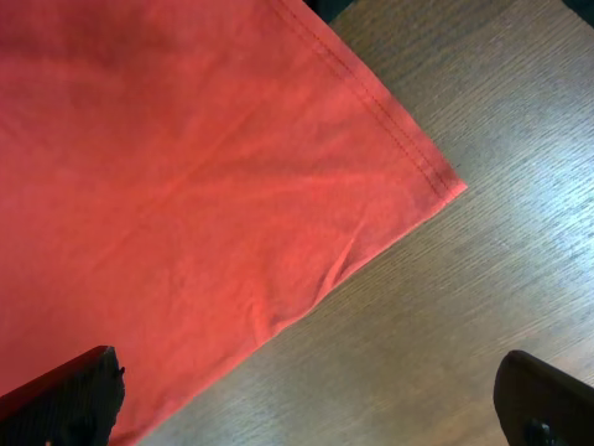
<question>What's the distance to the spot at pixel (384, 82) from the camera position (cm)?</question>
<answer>~22.2 cm.</answer>
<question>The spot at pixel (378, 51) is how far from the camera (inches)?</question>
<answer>~8.5 in.</answer>
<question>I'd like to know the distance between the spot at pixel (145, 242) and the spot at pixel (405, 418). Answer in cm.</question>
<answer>~24.1 cm.</answer>
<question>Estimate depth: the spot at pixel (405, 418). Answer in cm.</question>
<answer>~31.8 cm.</answer>
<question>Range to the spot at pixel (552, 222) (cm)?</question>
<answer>~24.6 cm.</answer>
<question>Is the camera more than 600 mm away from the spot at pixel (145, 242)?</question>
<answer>No.</answer>
